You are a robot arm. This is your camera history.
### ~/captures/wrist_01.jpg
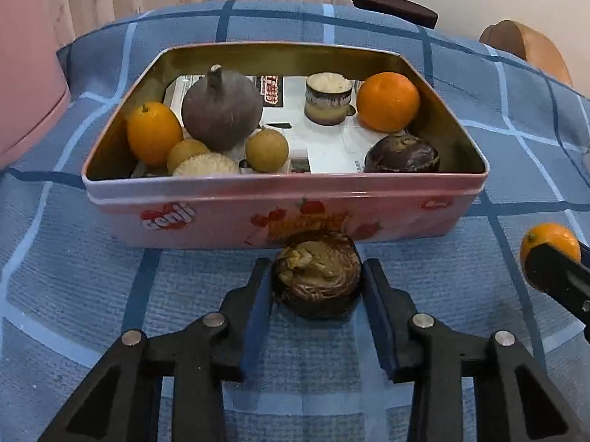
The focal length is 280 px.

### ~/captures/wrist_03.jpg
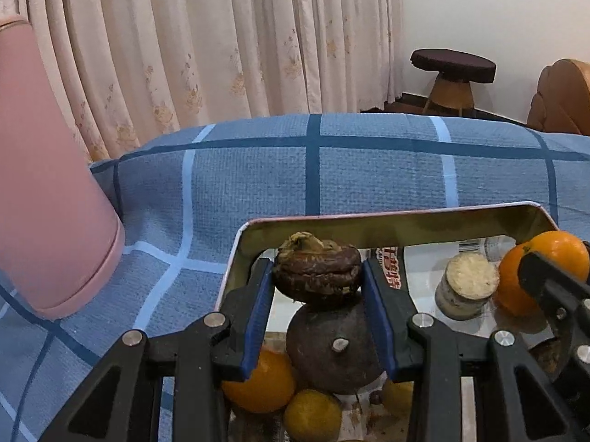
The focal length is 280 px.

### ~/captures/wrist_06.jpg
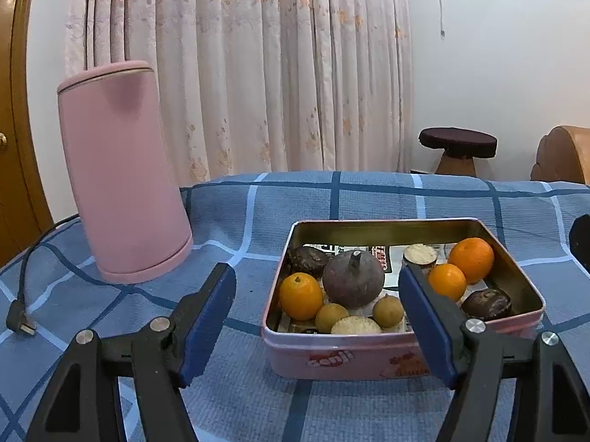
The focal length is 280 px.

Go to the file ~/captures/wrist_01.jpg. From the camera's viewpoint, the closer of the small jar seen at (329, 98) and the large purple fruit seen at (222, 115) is the large purple fruit.
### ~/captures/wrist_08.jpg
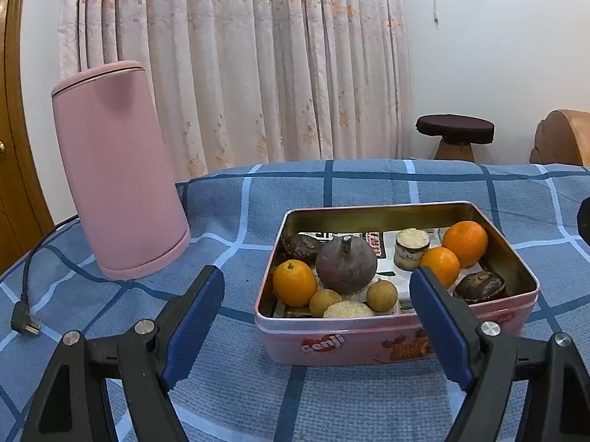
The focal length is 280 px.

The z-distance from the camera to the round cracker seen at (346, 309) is 18 centimeters.
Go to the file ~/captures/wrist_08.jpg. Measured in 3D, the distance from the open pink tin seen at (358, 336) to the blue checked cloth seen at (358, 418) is 5 centimeters.
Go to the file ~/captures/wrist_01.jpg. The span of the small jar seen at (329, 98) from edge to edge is 3 centimeters.
